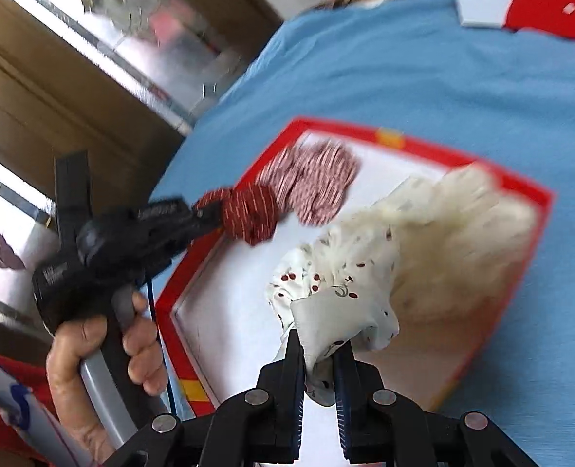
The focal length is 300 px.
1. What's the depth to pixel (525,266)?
Approximately 11.4 cm.
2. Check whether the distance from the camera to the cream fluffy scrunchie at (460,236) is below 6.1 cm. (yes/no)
no
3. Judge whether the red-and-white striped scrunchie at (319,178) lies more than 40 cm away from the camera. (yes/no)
no
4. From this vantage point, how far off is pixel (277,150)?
31.6 cm.
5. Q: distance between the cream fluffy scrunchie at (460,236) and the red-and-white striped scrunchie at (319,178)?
~12.0 cm
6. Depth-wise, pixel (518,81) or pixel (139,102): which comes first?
It looks like pixel (518,81) is nearer.
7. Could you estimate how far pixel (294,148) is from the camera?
Maybe 26.0 cm.
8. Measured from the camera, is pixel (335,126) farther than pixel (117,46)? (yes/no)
no
